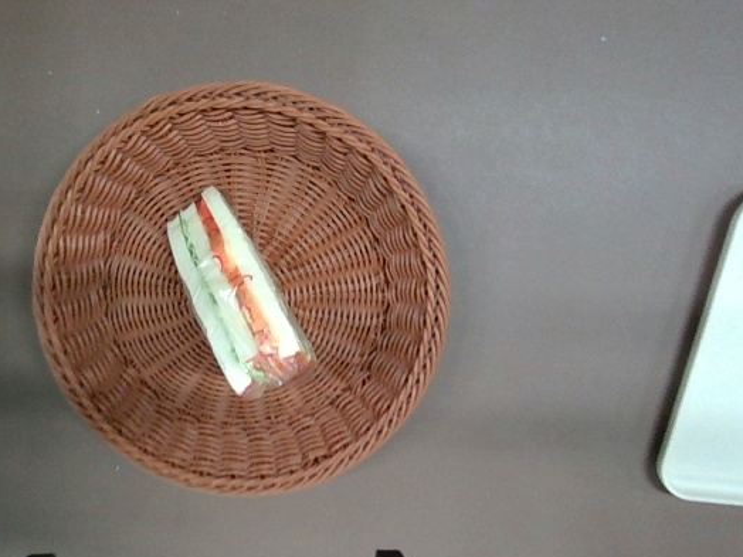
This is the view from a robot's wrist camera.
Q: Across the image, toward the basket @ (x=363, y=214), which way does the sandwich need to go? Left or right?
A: right
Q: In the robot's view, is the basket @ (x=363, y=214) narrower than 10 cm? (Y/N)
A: N.
